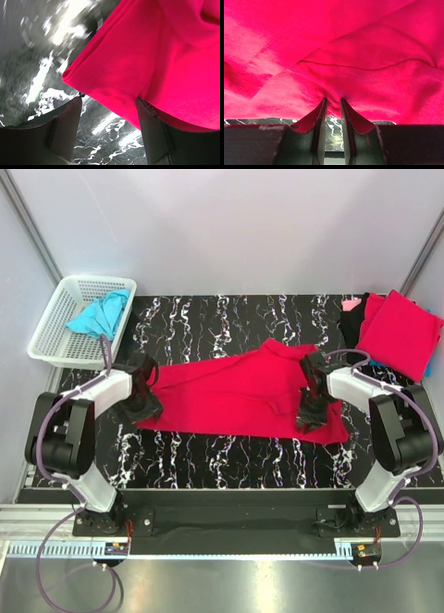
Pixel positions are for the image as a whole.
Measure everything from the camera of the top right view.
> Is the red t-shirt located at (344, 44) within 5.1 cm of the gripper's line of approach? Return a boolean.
false
